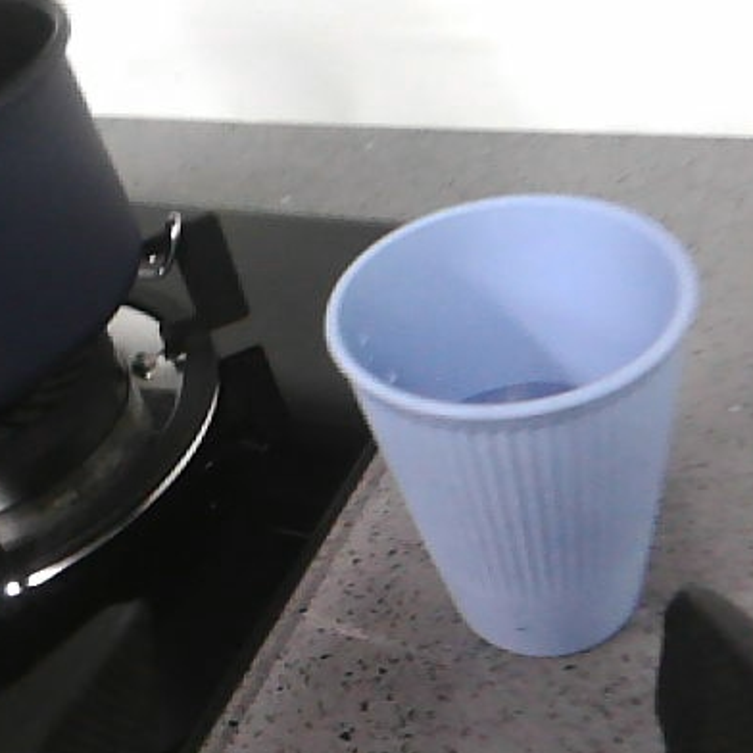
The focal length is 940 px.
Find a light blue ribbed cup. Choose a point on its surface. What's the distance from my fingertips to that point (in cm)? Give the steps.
Where the fingertips would meet: at (418, 664), depth ≈ 11.7 cm
Light blue ribbed cup: at (506, 333), depth ≈ 25.6 cm
Ahead = object depth - fingertip depth = 25.6 - 11.7 = 13.9 cm
Right of the fingertips ≈ 2.5 cm
Down from the fingertips ≈ -5.2 cm
Distance = sqrt(ahead^2 + right^2 + down^2) = sqrt(13.9^2 + 2.5^2 + (-5.2)^2) = 15.0 cm
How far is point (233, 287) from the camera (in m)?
0.37
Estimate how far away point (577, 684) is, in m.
0.26
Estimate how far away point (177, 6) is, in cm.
52.1
